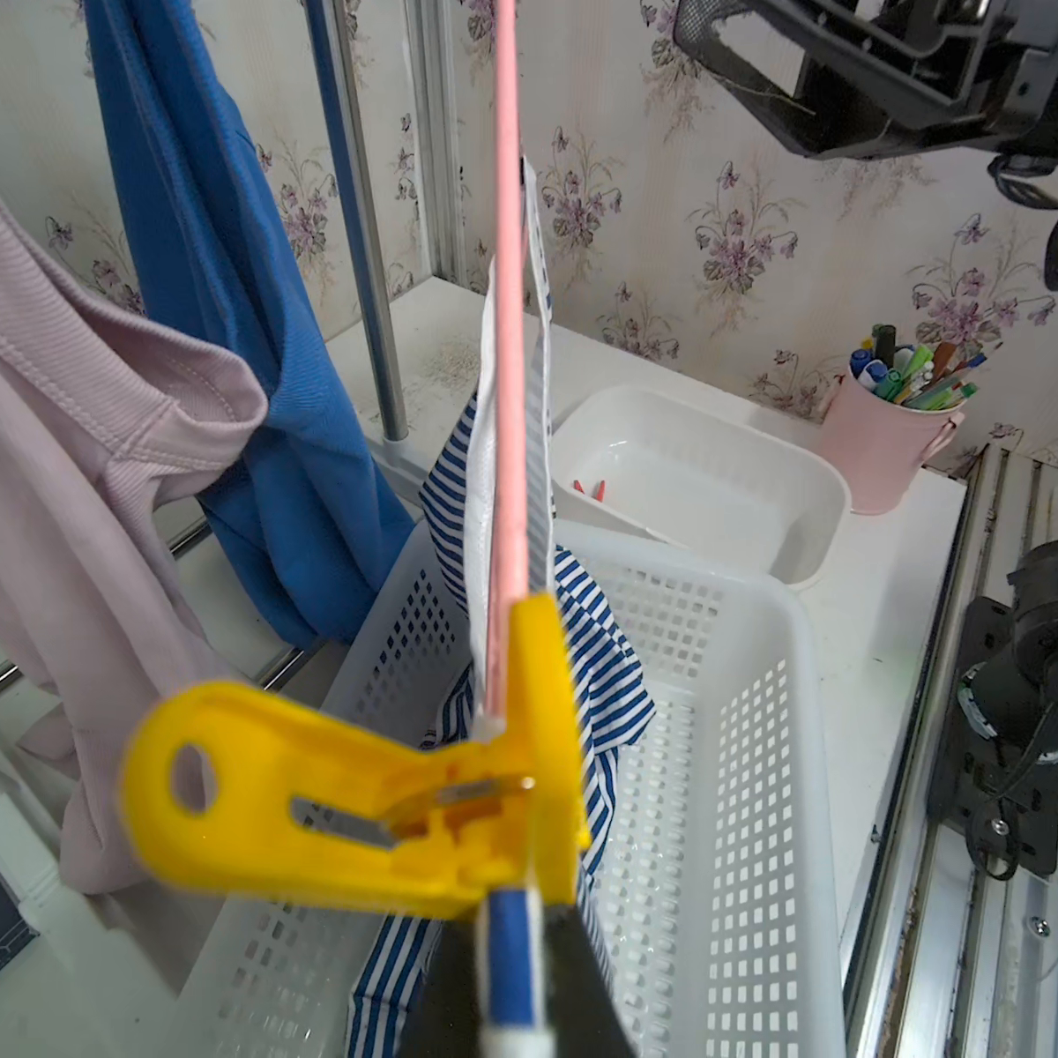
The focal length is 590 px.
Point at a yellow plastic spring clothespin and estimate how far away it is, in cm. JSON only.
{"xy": [482, 809], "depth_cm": 7.1}
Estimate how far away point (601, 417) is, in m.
0.587
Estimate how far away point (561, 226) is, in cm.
78.4
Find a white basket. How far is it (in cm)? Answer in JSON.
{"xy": [717, 865], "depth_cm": 35.1}
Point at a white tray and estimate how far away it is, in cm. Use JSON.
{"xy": [711, 487], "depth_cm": 58.3}
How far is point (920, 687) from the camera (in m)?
0.466
